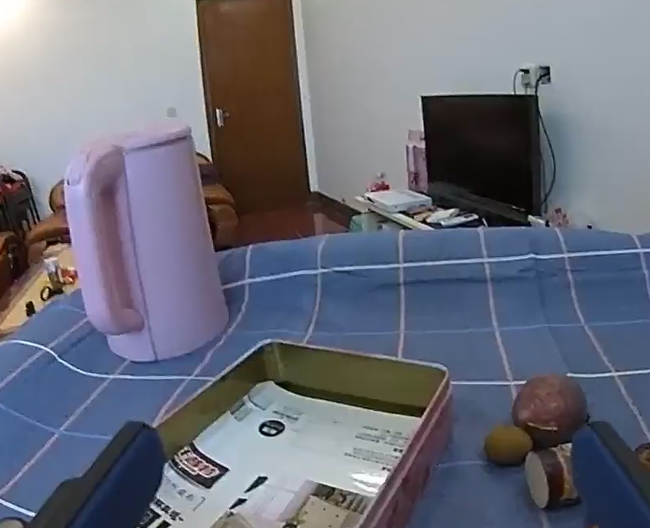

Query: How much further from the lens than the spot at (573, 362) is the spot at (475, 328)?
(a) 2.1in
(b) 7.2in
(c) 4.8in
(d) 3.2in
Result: (d) 3.2in
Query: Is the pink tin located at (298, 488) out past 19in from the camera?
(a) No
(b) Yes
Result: (a) No
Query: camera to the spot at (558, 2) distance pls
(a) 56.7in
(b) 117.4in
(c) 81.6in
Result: (a) 56.7in
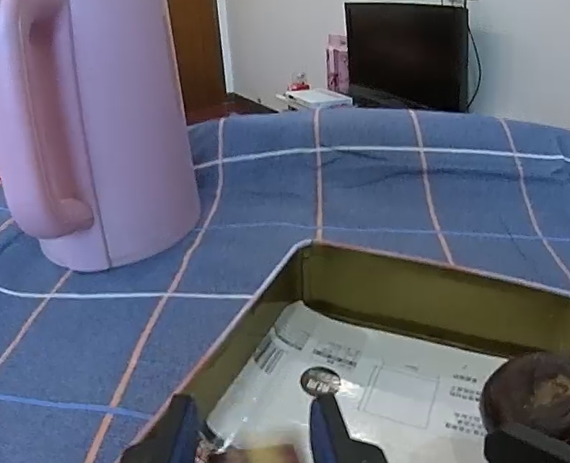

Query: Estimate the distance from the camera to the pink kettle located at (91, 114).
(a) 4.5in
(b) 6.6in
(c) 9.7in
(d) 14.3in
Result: (c) 9.7in
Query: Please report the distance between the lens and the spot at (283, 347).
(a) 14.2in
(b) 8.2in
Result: (b) 8.2in
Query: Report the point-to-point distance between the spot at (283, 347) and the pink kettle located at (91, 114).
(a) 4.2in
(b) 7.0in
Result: (b) 7.0in
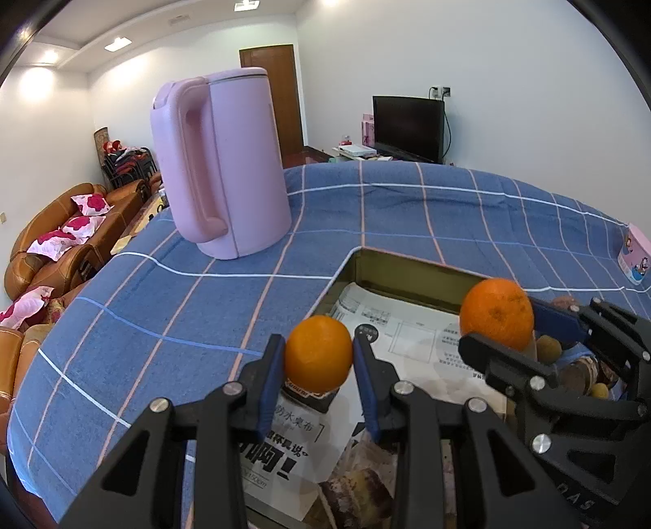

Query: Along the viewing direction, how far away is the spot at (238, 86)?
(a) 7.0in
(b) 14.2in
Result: (a) 7.0in
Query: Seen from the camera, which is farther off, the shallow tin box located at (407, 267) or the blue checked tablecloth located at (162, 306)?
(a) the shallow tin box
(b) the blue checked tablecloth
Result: (b) the blue checked tablecloth
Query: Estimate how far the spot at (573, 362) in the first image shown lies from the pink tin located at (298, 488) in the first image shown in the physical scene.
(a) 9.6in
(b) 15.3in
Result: (a) 9.6in
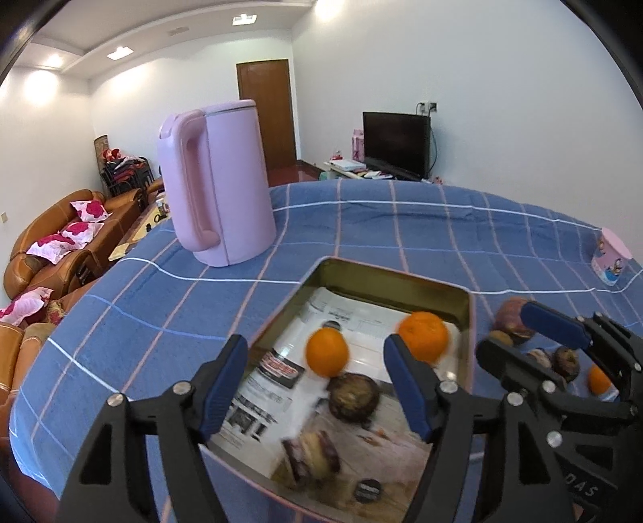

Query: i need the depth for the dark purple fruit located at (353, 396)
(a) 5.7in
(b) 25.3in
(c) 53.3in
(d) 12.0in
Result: (a) 5.7in
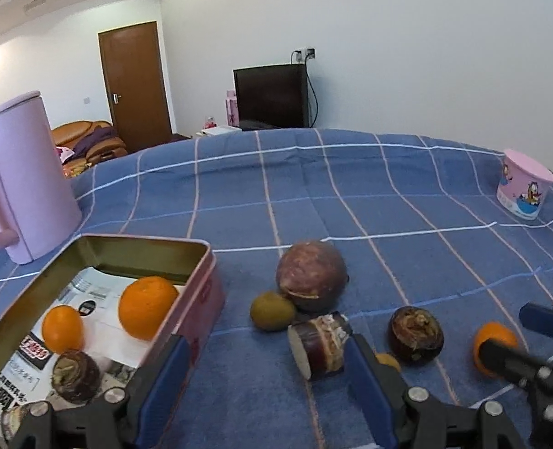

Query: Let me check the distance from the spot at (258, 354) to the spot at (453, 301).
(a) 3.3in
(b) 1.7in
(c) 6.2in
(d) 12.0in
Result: (c) 6.2in
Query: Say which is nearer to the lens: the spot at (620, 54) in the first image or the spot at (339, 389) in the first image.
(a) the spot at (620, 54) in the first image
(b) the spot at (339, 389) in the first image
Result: (b) the spot at (339, 389) in the first image
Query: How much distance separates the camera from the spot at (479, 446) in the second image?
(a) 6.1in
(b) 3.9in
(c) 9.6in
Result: (a) 6.1in
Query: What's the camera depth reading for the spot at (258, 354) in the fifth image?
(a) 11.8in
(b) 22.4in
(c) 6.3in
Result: (c) 6.3in
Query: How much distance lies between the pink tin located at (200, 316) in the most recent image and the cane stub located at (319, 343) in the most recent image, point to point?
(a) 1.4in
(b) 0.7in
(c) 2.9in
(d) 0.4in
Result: (c) 2.9in
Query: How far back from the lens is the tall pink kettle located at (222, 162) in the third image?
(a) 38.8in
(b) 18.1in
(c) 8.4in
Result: (c) 8.4in
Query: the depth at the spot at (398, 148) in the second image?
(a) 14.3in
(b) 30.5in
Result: (a) 14.3in
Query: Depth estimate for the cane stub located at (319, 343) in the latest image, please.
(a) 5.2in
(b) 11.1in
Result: (a) 5.2in
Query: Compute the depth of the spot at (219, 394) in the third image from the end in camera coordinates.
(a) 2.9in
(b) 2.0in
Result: (a) 2.9in
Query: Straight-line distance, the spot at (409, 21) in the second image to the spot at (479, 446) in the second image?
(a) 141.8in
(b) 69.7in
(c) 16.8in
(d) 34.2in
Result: (b) 69.7in
